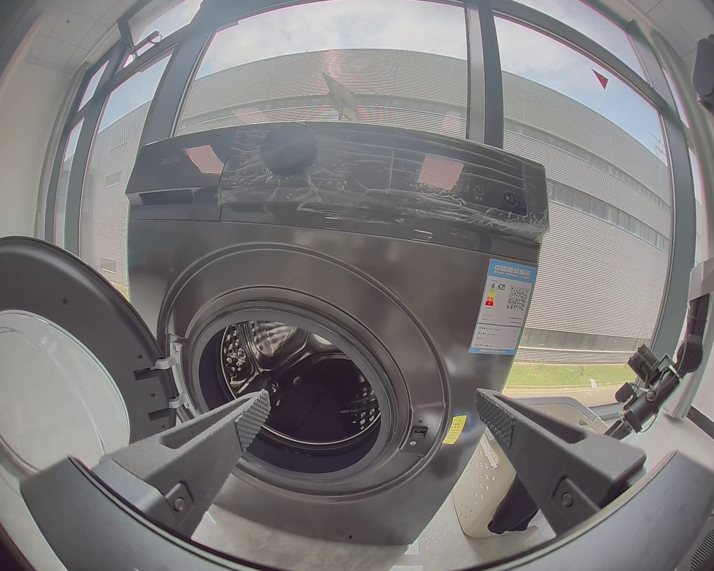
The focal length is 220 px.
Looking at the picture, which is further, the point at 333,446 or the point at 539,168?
the point at 333,446

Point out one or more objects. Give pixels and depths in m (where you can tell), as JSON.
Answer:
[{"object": "grey washing machine", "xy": [335, 237], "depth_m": 0.228}, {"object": "drum", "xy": [301, 390]}]

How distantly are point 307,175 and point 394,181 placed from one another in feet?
0.29

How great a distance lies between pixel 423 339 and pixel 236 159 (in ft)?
0.98

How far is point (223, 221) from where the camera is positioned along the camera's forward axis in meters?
0.23

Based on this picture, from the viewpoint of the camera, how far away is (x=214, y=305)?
0.861 feet

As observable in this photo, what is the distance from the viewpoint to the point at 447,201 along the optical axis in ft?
0.66

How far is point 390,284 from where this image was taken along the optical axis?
234 millimetres

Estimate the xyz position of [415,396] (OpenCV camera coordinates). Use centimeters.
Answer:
(7.5, 14.5, 26.4)

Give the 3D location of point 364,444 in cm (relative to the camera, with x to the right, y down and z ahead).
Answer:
(1.1, 27.7, 33.6)

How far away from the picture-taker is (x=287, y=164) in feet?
0.69

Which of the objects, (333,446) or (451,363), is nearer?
(451,363)

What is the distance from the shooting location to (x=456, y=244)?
21.5 centimetres

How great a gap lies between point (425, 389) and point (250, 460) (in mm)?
349

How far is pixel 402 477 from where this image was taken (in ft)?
0.95

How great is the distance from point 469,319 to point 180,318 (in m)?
0.39

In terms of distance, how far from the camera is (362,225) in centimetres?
22.1
